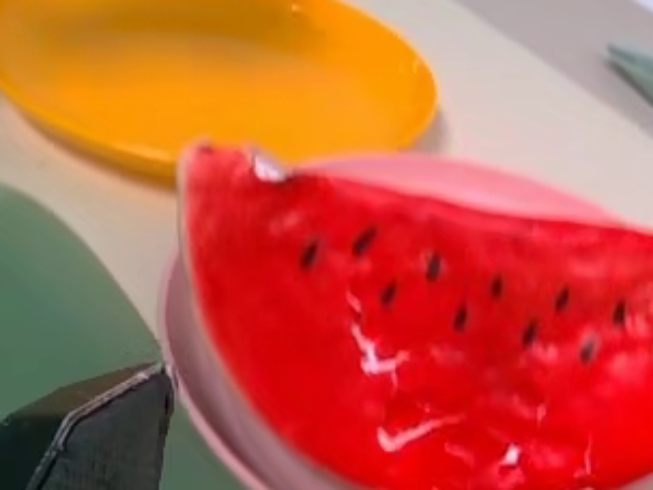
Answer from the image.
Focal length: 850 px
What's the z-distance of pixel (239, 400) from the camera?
9.5 in
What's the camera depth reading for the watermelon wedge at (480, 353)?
8.5 in
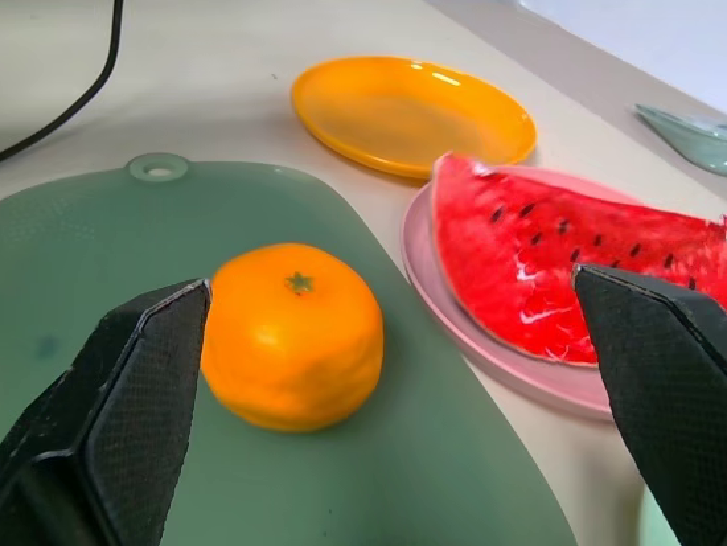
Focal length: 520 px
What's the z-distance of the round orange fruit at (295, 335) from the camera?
6.9 in
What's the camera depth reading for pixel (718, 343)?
2.7 in
